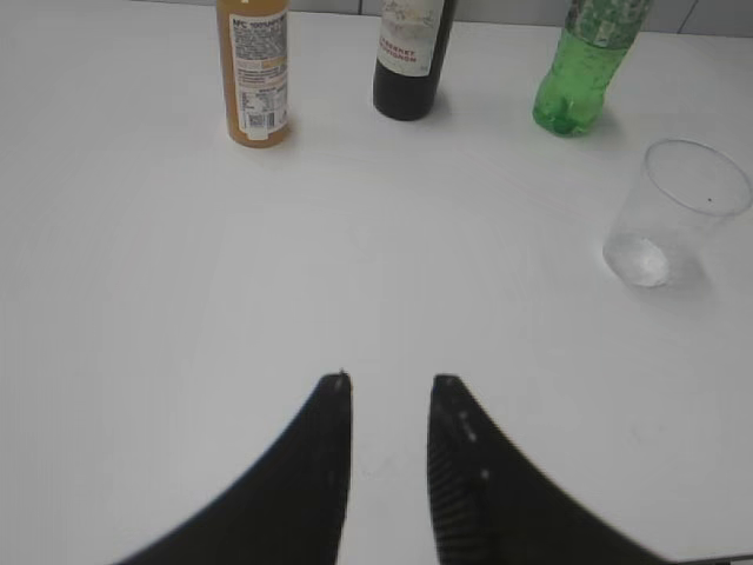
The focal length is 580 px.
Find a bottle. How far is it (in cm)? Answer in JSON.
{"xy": [600, 32], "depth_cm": 47.3}
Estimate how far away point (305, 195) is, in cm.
45.0
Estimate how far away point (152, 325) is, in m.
0.36
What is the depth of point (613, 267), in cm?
44.1
